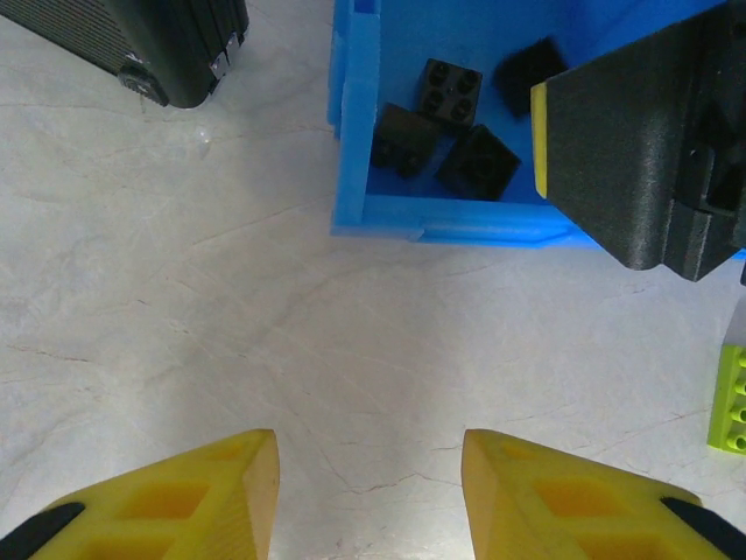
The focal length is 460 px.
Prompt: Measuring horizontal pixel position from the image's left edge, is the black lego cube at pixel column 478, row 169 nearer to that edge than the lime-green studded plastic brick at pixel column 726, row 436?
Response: Yes.

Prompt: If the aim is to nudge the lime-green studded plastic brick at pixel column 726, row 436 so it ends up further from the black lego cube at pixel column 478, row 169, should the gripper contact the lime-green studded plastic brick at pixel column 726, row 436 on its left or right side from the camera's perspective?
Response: Left.

